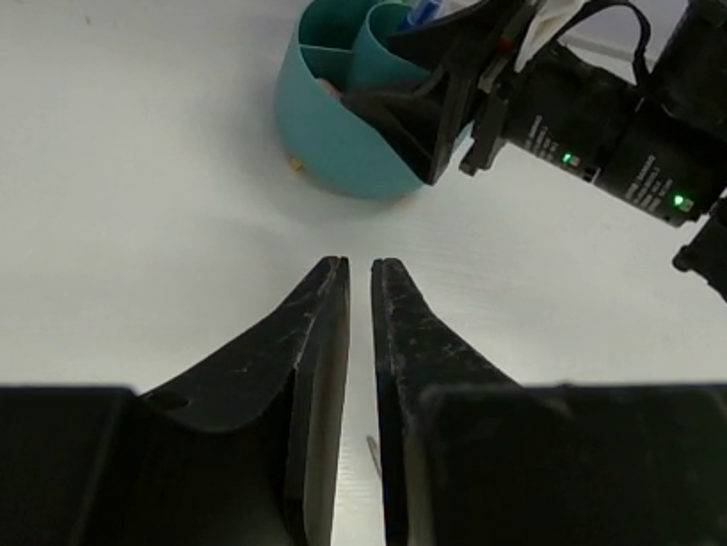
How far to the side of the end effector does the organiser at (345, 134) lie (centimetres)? Left 2.0 centimetres
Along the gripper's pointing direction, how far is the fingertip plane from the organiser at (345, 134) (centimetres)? 24.3 centimetres
